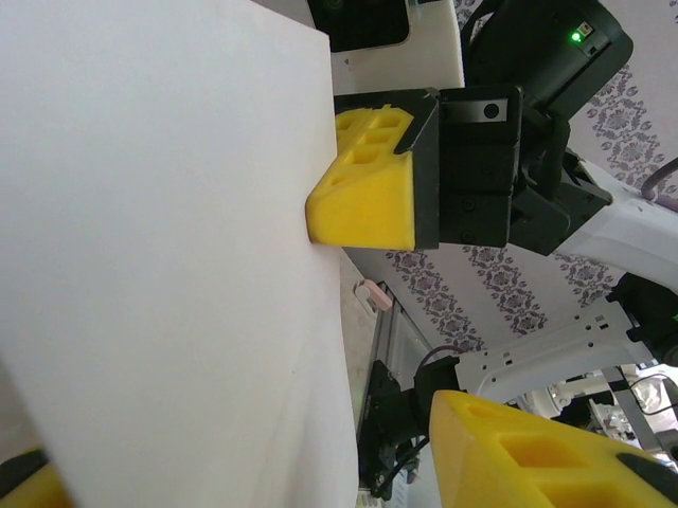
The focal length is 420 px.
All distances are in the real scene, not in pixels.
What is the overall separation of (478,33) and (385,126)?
0.119 metres

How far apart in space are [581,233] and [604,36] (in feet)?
0.435

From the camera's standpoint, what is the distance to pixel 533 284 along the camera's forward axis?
793 mm

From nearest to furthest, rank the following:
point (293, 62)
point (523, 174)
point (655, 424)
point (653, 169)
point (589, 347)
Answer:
point (293, 62) < point (523, 174) < point (589, 347) < point (653, 169) < point (655, 424)

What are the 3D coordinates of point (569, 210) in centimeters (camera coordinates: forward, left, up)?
(27.4, -15.8, 3.1)

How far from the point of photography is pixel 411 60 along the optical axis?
176mm

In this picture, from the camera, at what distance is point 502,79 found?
221 millimetres

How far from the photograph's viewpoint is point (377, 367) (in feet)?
2.126

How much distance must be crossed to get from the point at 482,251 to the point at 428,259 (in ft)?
0.331

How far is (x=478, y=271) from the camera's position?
802mm

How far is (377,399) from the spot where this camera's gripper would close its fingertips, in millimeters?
528

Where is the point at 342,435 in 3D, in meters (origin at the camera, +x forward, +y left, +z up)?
(0.158, -0.004, -0.068)

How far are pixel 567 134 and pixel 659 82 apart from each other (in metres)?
0.515

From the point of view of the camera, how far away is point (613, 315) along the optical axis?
0.421m

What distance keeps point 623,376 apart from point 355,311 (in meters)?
0.486

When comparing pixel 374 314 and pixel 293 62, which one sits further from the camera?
pixel 374 314

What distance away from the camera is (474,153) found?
0.578 feet

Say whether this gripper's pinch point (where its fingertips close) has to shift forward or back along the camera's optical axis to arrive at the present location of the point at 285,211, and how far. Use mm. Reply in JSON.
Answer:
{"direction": "forward", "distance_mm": 22}

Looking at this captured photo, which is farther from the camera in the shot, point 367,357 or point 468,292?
point 468,292

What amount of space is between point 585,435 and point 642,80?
72.3cm

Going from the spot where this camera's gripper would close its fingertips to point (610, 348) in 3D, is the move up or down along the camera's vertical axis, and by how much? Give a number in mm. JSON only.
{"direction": "down", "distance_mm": 58}

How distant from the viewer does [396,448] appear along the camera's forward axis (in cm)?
56.8

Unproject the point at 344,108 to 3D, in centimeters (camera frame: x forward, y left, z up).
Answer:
(18.0, -0.6, 6.4)

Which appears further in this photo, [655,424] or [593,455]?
[655,424]

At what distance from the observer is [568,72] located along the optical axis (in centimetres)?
21.7

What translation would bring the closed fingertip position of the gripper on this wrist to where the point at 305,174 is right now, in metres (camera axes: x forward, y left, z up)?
(0.033, 0.009, 0.060)

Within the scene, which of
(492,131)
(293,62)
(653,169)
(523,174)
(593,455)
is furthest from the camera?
(653,169)
